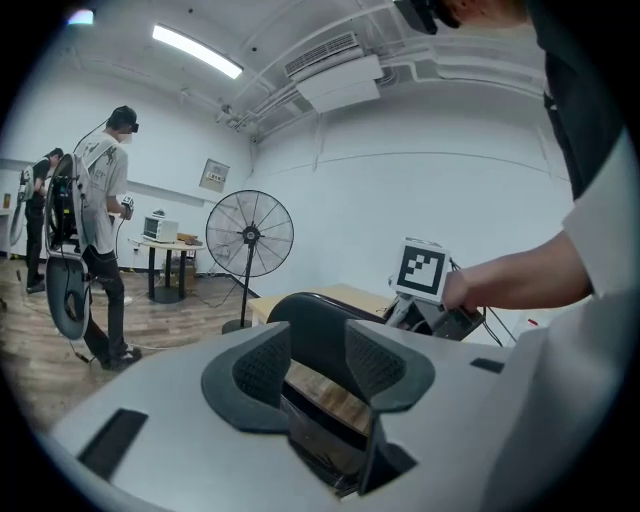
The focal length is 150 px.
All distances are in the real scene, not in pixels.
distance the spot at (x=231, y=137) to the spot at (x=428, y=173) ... 351 centimeters
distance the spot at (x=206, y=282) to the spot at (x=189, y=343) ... 170 centimeters
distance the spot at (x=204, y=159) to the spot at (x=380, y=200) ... 310 centimeters
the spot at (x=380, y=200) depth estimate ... 140 centimeters
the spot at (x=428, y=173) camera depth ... 114 centimeters
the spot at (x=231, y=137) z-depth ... 242 centimeters
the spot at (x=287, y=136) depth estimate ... 234 centimeters
